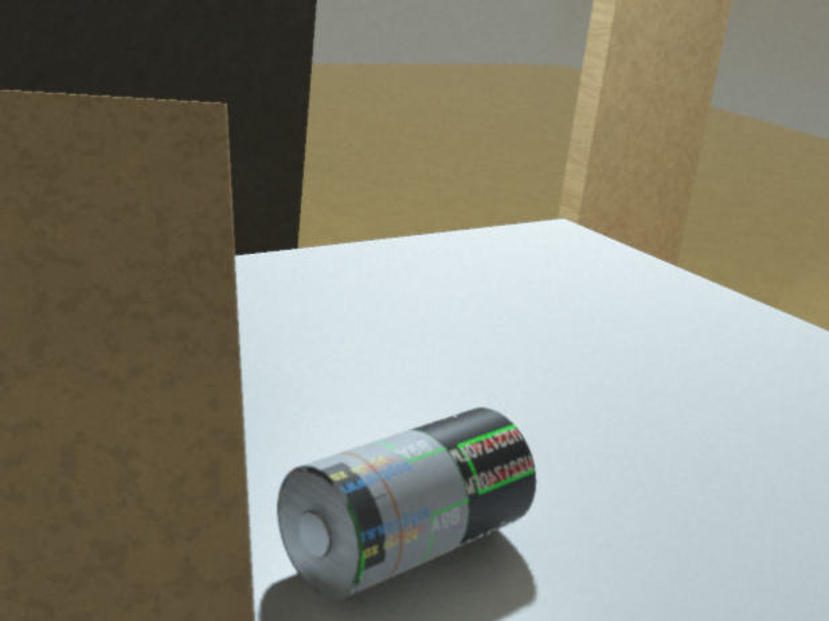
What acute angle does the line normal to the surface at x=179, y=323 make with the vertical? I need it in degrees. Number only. 44
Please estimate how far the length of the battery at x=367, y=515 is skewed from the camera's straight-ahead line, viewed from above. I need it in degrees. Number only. 45
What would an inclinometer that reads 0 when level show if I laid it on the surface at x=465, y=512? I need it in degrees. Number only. 81
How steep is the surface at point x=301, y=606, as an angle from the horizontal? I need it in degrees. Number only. 0
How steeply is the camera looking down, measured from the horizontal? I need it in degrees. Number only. 21
